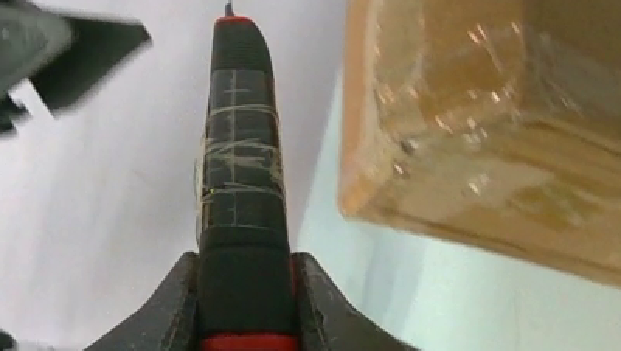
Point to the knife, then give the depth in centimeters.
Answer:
[246, 190], 13.5 centimeters

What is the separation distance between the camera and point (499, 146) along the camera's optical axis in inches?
10.35

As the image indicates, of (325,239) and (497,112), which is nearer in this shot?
(497,112)

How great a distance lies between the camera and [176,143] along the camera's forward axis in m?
0.88

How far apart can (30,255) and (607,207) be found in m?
0.71

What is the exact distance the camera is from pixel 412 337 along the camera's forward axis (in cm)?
60.7

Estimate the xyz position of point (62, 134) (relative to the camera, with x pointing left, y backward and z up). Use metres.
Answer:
(0.315, -0.822, 0.052)

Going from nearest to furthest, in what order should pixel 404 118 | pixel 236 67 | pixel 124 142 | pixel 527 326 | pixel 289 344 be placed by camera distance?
pixel 289 344 < pixel 236 67 < pixel 404 118 < pixel 527 326 < pixel 124 142

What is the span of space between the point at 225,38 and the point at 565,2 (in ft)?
0.46

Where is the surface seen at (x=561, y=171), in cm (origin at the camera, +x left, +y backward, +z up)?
(-9.9, -27.7, 0.1)

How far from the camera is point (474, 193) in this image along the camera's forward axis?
11.98 inches

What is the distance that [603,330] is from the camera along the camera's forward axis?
430 mm

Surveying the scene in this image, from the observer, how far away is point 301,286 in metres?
0.12

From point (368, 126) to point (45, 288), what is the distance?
65.0 centimetres

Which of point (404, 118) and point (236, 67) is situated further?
point (404, 118)

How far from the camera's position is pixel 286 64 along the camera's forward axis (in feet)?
3.09

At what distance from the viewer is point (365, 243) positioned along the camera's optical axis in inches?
28.65

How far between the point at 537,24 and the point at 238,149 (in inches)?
5.74

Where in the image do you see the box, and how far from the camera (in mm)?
(581, 97), 244 mm
